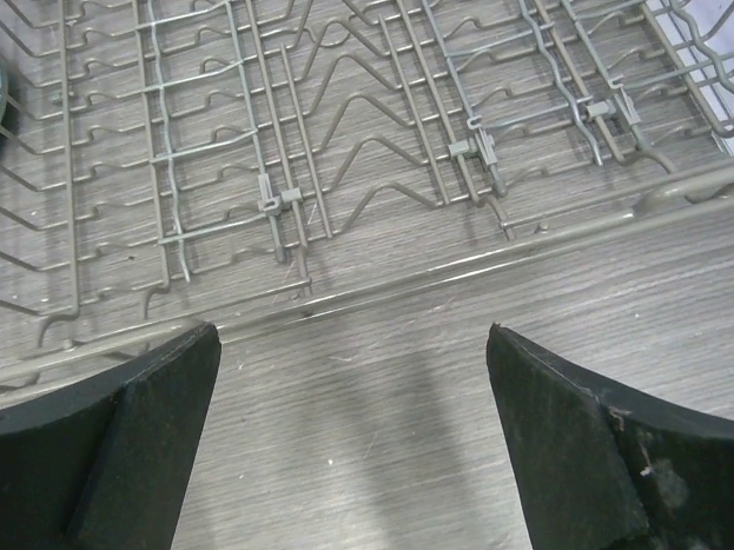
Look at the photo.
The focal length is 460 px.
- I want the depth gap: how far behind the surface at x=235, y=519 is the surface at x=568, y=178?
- About 4cm
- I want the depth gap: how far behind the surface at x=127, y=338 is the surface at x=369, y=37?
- About 5cm
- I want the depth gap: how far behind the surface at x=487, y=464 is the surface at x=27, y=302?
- About 5cm
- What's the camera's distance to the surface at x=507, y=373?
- About 13cm
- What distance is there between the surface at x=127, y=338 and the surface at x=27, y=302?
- About 8cm
